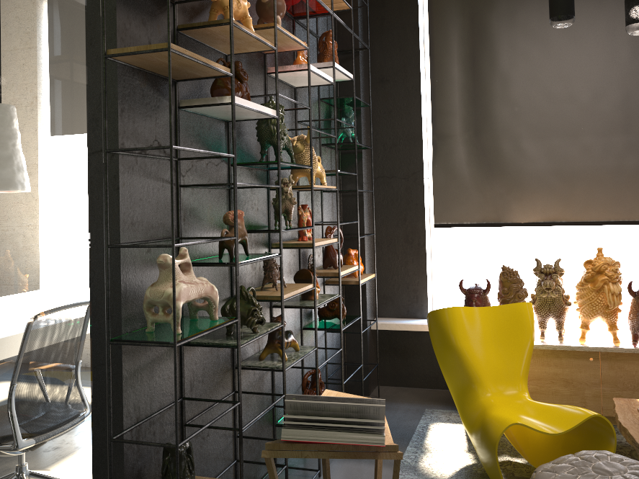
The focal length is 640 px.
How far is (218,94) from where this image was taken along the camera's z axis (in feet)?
9.04

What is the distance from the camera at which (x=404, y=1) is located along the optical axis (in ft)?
16.9

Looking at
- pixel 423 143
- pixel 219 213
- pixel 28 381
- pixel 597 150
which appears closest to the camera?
pixel 28 381

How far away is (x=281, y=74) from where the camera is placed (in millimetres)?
3673

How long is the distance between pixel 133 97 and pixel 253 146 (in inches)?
43.9

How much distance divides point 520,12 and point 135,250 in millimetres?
3787

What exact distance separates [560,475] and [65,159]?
2.34 meters

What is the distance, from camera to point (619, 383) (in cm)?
426

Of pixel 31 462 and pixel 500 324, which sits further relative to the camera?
pixel 500 324

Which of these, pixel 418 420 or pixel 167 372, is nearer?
pixel 167 372

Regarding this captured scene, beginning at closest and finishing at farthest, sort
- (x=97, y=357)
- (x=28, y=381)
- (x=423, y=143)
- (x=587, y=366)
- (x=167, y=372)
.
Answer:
(x=28, y=381), (x=97, y=357), (x=167, y=372), (x=587, y=366), (x=423, y=143)

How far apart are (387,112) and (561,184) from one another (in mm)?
1484

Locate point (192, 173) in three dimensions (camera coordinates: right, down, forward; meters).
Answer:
(-0.57, -0.30, 2.83)

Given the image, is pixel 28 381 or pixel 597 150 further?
pixel 597 150

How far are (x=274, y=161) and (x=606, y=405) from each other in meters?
2.83

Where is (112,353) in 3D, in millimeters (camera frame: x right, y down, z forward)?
(-756, 412, 2366)

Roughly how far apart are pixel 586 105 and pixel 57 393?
4.19m

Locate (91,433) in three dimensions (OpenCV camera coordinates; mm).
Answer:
(-798, 678, 2300)

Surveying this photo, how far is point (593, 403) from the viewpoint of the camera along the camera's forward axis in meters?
4.32

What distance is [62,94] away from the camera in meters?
2.12

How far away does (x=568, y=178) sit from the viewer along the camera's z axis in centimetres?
484

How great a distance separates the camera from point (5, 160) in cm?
189

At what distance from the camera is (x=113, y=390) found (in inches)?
93.3
